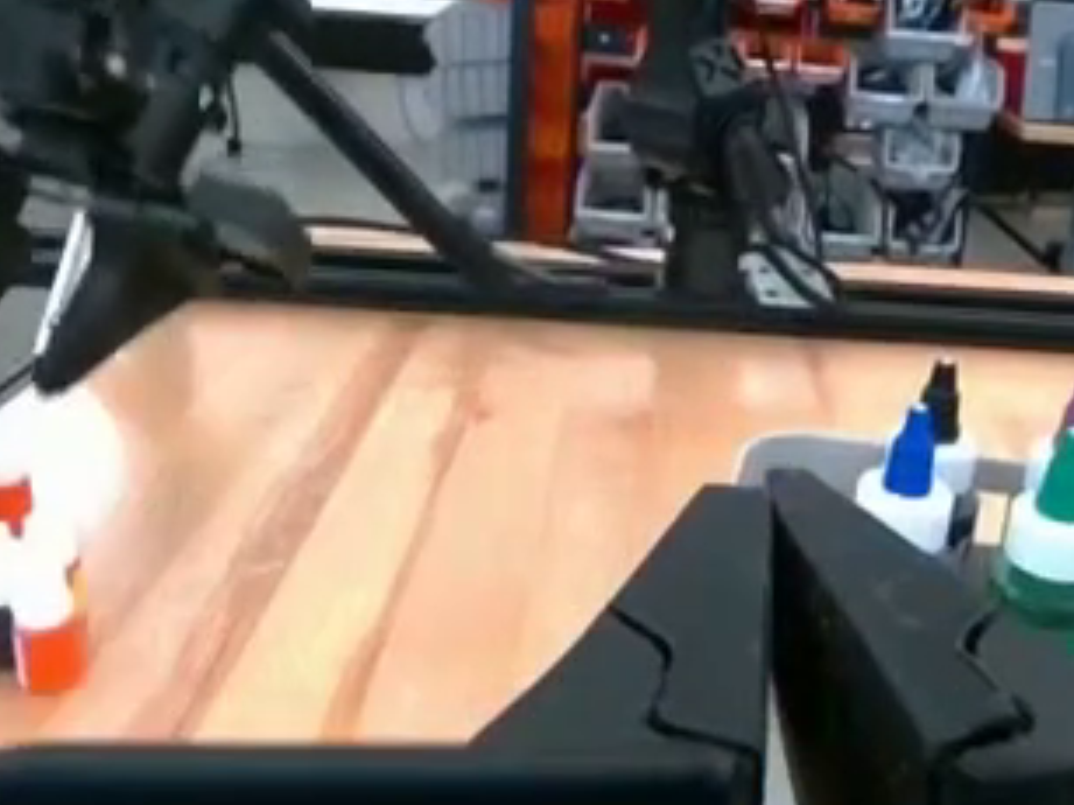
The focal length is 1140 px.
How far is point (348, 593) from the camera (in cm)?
42.7
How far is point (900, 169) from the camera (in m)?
2.251
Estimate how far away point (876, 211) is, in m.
2.303
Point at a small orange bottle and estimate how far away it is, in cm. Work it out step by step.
Position in the image: (43, 614)
Edge pixels: (42, 553), (55, 695)
Size in pixels = √((55 - 42)² + (695 - 553)²) = 143 px
Physical size ≈ 4.6 cm
Distance from the camera = focal length · physical size / size in pixels = 1140 · 4.6 / 143 = 36.7 cm
